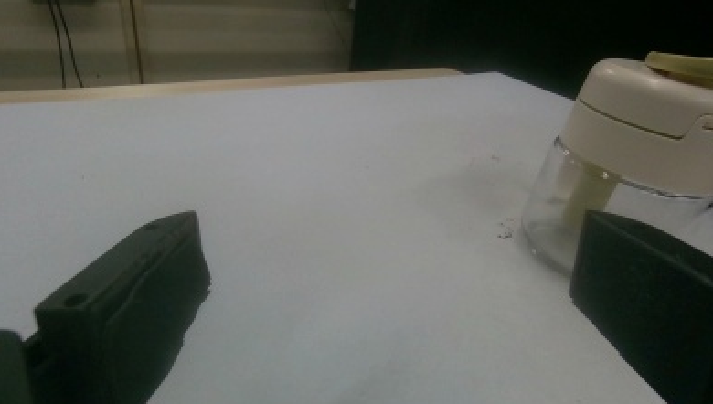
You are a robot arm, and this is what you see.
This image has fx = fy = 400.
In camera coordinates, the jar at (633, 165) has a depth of 205 mm.
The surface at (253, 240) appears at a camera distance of 223 mm.
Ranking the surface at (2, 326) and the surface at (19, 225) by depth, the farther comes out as the surface at (19, 225).
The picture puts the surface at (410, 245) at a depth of 243 mm.
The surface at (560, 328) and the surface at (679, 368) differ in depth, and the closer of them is the surface at (679, 368).
